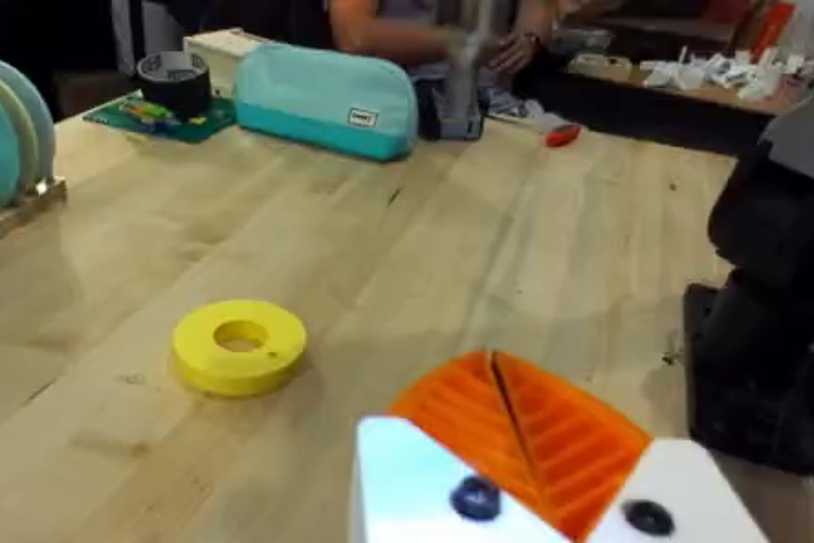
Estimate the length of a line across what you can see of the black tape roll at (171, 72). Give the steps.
Actual size ≈ 8.0 cm
Opposite edges: (142, 85), (209, 85)
Apparent size = 209 − 142 = 67 px
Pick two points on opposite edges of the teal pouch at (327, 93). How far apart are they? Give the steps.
Actual size ≈ 10.3 cm
Opposite edges: (316, 144), (336, 53)
Apparent size = √((336 − 316)² + (144 − 53)²) = 93 px
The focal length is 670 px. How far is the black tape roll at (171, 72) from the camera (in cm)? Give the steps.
Depth = focal length × actual size / apparent size = 670 × 8.0 / 67 = 80.0 cm
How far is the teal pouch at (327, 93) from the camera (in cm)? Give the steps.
Depth = focal length × actual size / apparent size = 670 × 10.3 / 93 = 74.2 cm
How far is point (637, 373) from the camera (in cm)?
46.9
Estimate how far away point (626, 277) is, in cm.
57.7
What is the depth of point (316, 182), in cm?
70.9
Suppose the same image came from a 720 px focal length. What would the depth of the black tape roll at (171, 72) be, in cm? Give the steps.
Depth = focal length × actual size / apparent size = 720 × 8.0 / 67 = 86.0 cm
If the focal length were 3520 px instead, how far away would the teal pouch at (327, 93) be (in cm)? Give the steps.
Depth = focal length × actual size / apparent size = 3520 × 10.3 / 93 = 389.8 cm
